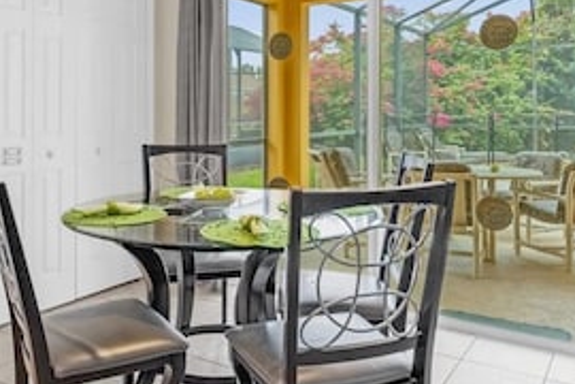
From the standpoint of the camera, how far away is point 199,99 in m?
4.07

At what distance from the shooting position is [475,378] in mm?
2997

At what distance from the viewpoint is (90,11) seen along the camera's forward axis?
143 inches

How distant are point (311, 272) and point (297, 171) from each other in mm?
997

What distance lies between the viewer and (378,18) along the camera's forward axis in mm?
3512

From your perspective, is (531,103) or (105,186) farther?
(105,186)

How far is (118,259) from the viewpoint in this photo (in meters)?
4.08

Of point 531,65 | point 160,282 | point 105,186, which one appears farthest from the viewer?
point 105,186

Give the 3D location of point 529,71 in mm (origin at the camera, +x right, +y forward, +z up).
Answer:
(1224, 3205, 637)

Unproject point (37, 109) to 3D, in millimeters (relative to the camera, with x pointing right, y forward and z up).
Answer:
(-1477, 3391, 481)

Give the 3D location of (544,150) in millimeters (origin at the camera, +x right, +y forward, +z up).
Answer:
(1291, 3271, 239)

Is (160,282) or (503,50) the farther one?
(503,50)

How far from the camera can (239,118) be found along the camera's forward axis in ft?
13.6

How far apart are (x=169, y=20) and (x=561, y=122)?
8.48 feet

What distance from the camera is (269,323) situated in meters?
2.13

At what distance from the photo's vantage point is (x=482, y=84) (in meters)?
3.33

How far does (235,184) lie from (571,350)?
2.12 m

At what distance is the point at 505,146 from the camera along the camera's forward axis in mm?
3347

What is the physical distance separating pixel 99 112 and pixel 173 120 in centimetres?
63

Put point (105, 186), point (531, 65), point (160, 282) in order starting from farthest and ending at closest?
1. point (105, 186)
2. point (531, 65)
3. point (160, 282)

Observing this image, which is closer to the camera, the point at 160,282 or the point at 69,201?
the point at 160,282

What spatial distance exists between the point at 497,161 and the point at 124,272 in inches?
96.5

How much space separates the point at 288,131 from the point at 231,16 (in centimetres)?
89
